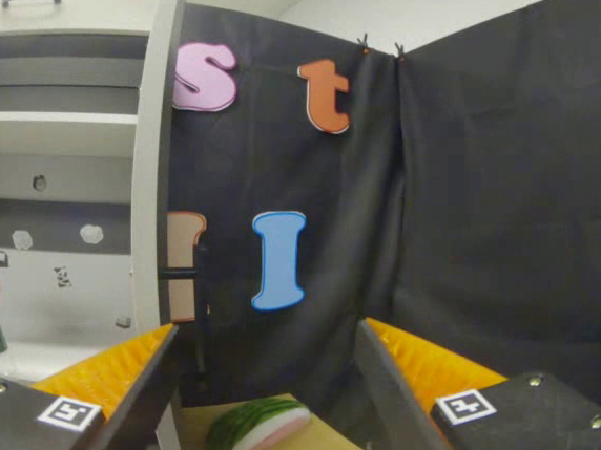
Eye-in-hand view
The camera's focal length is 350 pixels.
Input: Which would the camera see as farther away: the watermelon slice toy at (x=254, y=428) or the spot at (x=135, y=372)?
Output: the watermelon slice toy at (x=254, y=428)
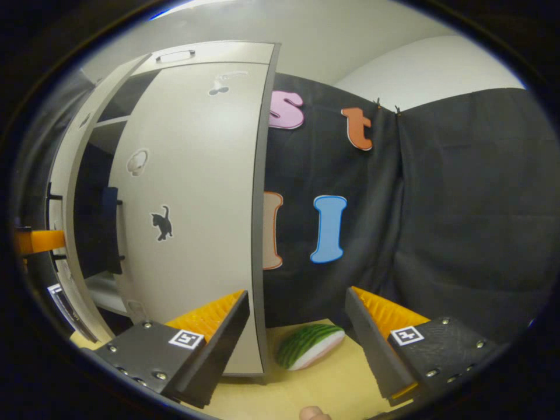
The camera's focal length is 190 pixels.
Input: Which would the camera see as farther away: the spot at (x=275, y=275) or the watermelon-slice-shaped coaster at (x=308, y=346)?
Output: the spot at (x=275, y=275)
